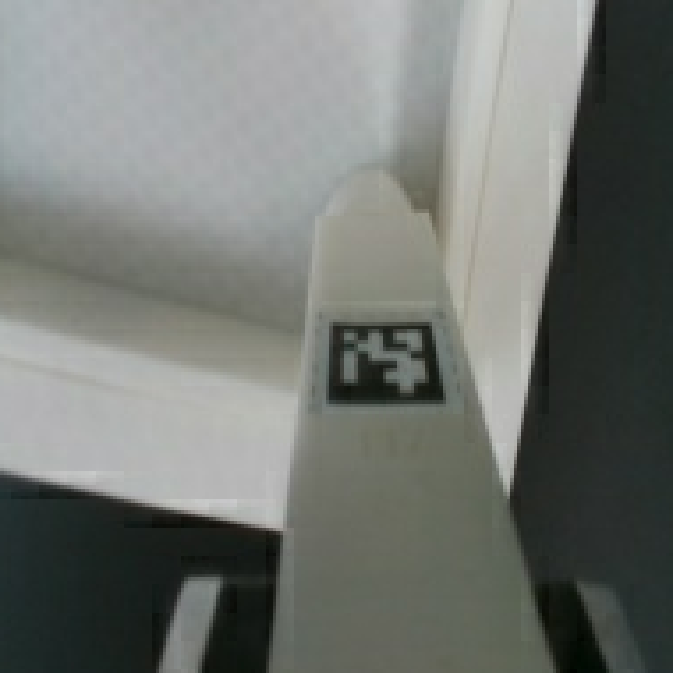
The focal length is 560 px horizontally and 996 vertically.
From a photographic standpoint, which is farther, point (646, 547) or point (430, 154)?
point (646, 547)

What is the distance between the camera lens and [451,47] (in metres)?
0.17

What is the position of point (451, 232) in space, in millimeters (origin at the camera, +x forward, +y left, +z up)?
(158, -33, 17)

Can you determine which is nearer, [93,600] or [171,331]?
[171,331]

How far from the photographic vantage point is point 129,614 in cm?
21.9

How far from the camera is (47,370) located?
0.548ft

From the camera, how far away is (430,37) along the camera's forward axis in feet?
0.56

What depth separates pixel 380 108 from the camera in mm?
176

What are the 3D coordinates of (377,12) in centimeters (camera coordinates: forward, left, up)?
(17.0, -1.2, 5.6)

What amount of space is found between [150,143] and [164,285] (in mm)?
27

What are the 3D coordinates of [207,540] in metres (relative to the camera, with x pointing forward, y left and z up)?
(0.212, 0.048, -0.043)

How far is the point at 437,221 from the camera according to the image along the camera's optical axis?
178 millimetres

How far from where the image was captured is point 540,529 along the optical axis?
0.689 feet

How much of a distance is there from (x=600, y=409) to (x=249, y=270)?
0.418 ft

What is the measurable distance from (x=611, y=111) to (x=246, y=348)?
0.12m

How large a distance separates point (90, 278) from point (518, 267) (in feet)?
0.45

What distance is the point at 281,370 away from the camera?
0.575 feet

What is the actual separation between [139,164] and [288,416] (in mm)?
66

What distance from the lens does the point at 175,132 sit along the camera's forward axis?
0.18m

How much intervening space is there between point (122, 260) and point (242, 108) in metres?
0.05

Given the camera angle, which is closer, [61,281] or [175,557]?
[61,281]
